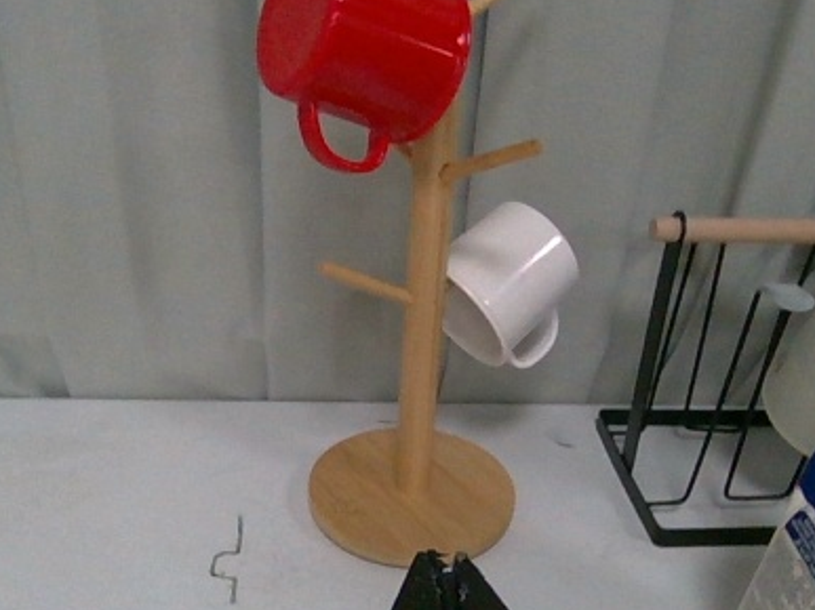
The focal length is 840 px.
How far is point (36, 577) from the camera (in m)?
0.46
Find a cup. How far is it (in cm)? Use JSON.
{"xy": [361, 34], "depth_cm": 34.0}
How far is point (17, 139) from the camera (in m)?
0.48
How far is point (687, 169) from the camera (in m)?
0.52
